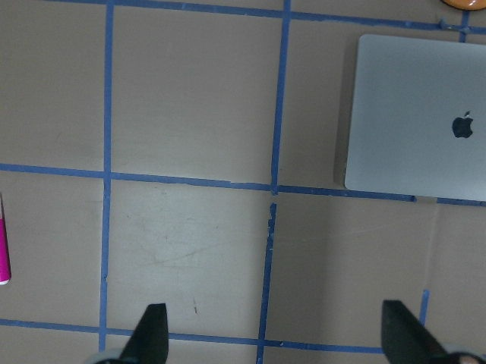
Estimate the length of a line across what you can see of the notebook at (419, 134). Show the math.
Physical size ≈ 21.5 cm
Endpoints: (414, 195), (428, 40)
Apparent size = √((428 − 414)² + (195 − 40)²) = 156 px
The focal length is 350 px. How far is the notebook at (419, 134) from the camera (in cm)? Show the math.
Distance = focal length × physical size ÷ apparent size = 350 × 21.5 ÷ 156 = 48.2 cm
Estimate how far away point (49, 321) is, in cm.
53.8
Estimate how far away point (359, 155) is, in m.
0.500
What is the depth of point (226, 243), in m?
0.524
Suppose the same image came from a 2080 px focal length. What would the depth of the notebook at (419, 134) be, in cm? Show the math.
Distance = focal length × physical size ÷ apparent size = 2080 × 21.5 ÷ 156 = 286.7 cm
